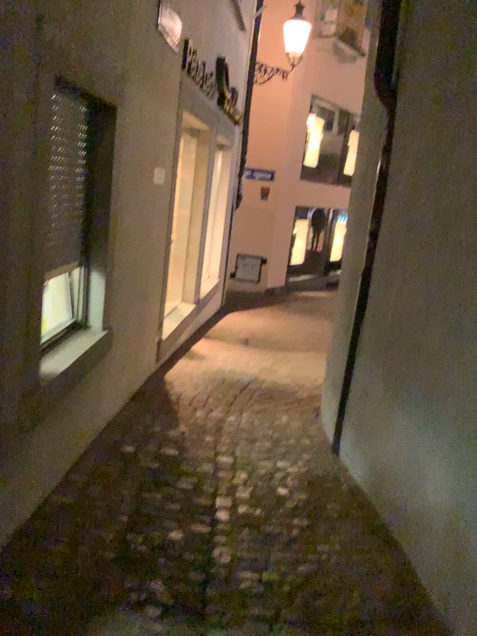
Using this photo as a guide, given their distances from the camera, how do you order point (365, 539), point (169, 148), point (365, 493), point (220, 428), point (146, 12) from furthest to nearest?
point (169, 148) > point (220, 428) > point (146, 12) > point (365, 493) > point (365, 539)

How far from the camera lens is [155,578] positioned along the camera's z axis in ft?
7.36

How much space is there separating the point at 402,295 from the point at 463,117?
88 cm

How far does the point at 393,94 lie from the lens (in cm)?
309

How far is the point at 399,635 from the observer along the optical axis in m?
2.03

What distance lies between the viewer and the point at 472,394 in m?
2.03

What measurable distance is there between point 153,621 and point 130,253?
2.39 meters

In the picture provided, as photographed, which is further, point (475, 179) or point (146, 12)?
point (146, 12)

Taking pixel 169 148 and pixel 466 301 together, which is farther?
pixel 169 148

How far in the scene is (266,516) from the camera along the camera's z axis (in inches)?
112

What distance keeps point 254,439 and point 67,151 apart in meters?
2.17

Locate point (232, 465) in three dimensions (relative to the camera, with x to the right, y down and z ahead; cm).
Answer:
(-4, 85, 344)

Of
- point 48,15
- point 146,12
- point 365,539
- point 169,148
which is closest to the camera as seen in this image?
point 48,15

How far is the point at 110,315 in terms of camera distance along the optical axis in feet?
12.3

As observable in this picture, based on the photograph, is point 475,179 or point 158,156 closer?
point 475,179

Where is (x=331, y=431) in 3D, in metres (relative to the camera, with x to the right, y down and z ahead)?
(0.60, 0.74, 3.86)

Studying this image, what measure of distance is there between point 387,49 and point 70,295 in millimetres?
2121

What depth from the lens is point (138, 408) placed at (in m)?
4.29

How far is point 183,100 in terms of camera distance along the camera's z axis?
4956 millimetres

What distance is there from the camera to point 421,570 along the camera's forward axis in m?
2.31

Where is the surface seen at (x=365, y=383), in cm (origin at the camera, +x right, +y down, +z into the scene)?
(69, 36, 327)

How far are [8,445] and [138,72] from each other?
2.21 metres

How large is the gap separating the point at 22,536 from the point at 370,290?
213cm
